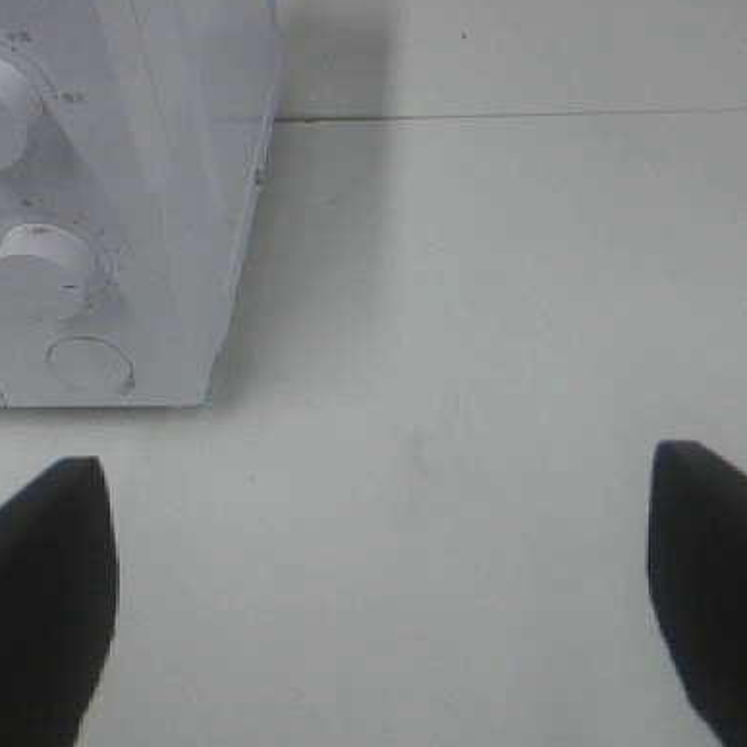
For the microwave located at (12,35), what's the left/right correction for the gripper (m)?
0.111 m to the left
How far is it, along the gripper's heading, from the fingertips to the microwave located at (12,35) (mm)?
222 mm
